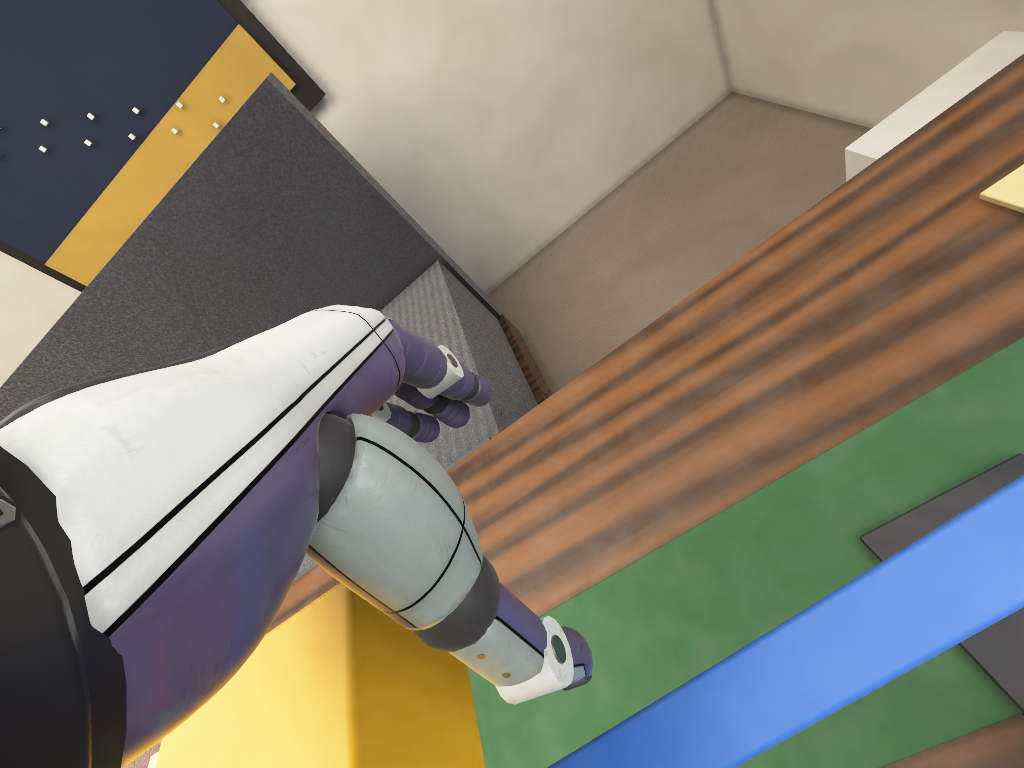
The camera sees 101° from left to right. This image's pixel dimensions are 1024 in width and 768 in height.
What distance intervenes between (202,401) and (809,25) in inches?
81.55

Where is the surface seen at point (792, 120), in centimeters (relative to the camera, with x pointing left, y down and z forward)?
(-110.8, -104.1, 168.1)

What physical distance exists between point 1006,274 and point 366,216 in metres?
1.487

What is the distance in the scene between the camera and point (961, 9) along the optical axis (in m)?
1.027

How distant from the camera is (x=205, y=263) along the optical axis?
4.575 feet

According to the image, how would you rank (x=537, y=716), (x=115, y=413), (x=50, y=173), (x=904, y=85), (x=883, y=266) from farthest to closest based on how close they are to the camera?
(x=50, y=173) → (x=904, y=85) → (x=883, y=266) → (x=537, y=716) → (x=115, y=413)

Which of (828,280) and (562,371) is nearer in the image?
(828,280)

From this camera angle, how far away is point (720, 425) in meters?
0.489

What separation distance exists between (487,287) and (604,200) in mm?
735

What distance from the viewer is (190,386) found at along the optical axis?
0.202 ft

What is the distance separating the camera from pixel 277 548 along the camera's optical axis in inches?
2.40

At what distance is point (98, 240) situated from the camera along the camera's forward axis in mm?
1611

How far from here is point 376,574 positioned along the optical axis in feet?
0.264

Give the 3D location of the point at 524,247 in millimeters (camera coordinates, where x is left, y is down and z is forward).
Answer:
(-65, -706, 2202)

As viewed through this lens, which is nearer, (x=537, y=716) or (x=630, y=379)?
(x=537, y=716)

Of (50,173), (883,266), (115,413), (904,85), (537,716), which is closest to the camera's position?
(115,413)

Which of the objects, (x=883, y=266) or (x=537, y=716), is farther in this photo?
(x=883, y=266)

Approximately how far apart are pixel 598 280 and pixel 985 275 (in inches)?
59.00

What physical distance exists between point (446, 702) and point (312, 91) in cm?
192.1

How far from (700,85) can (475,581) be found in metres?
2.452

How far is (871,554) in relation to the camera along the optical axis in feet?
1.164

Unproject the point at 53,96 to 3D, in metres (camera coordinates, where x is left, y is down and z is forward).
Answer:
(1.439, -0.902, 1.336)

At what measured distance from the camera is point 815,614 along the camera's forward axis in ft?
0.451
